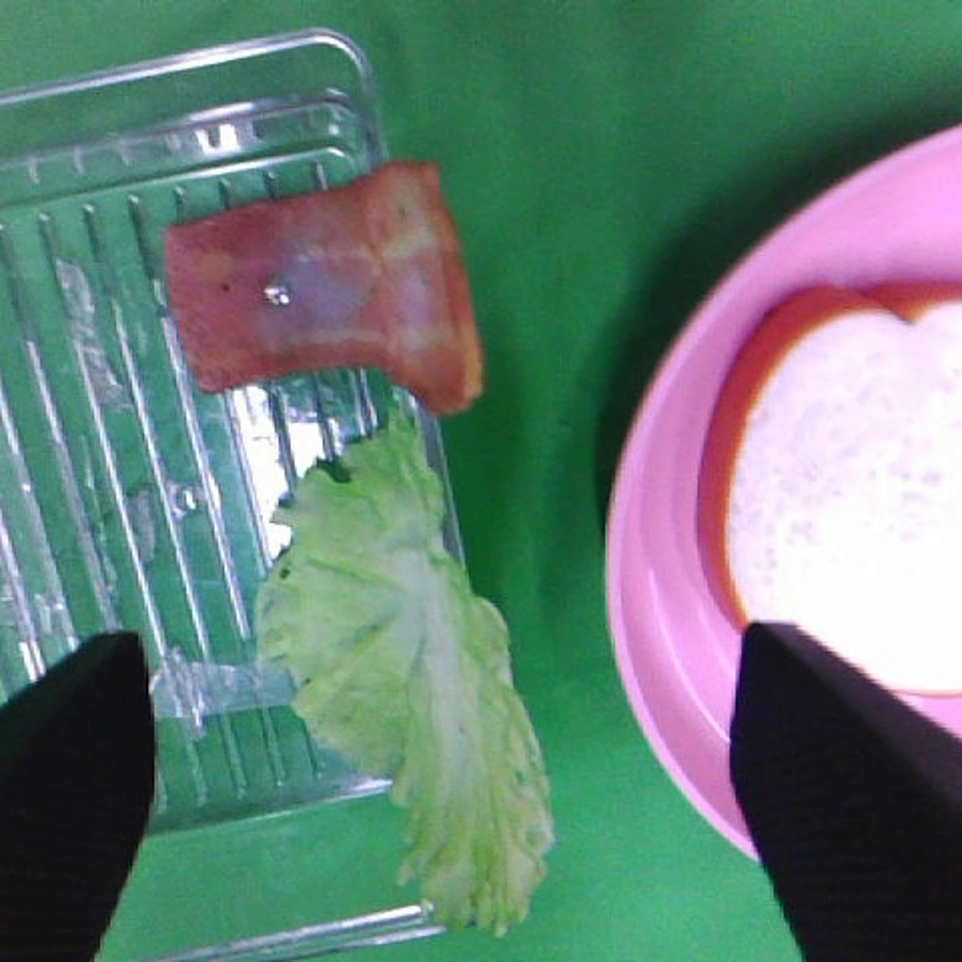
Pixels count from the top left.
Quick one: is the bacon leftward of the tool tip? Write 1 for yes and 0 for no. 1
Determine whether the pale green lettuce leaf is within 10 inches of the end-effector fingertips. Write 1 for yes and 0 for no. 1
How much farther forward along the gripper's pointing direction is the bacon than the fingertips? around 5 inches
